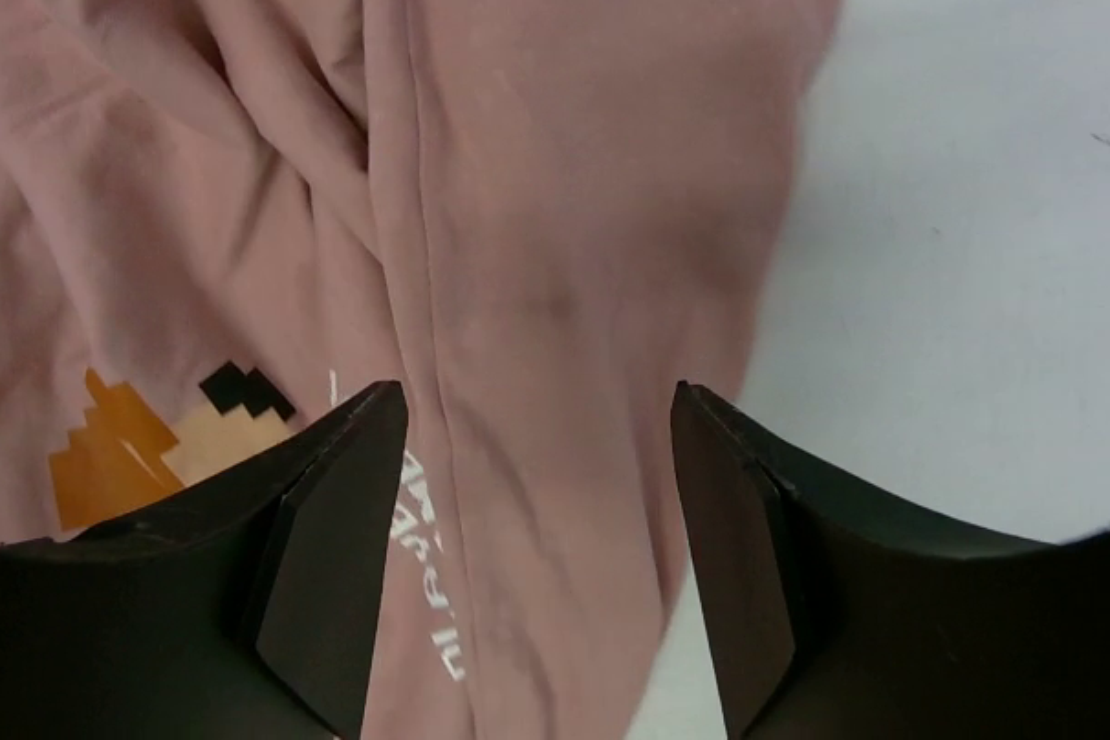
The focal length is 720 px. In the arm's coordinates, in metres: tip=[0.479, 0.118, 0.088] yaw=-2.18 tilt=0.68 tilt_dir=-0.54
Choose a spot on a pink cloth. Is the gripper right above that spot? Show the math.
Pink cloth: pixel (444, 130)
Where the gripper would land: (553, 317)
Error right in the image ≈ -0.033 m
Error up in the image ≈ 0.059 m
Image right, in the arm's axes = (cos(yaw), sin(yaw)) = (cos(-2.18), sin(-2.18)) = (-0.572, -0.820)
Image up, in the arm's axes = (-sin(yaw), cos(yaw)) = (0.820, -0.572)
Move = error right · image right + error up · image up = -0.033 · (-0.572, -0.820) + 0.059 · (0.820, -0.572) = (0.067, -0.007) m
New position = tip + move = (0.479, 0.118) + (0.067, -0.007) = (0.546, 0.111) m
Length of the move = √(0.067² + (-0.007)²) = 0.067 m
Lined up (within 0.02 m)? 0.067 ≥ 0.02, so no
